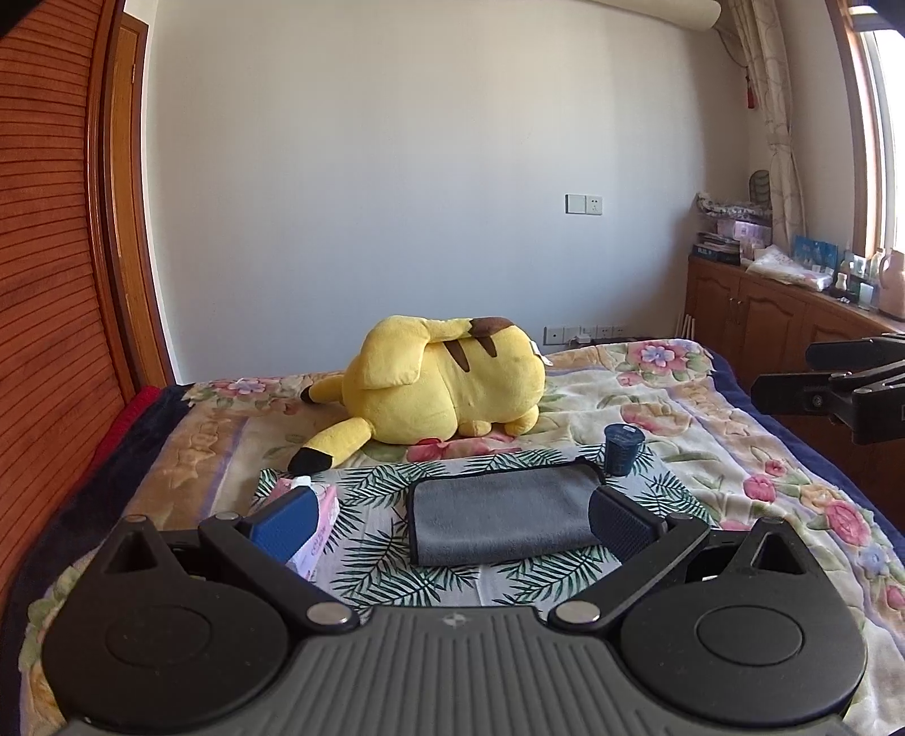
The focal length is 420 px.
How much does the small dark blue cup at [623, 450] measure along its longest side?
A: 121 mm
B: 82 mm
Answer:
B
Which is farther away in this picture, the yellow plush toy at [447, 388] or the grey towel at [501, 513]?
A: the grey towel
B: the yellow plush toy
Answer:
B
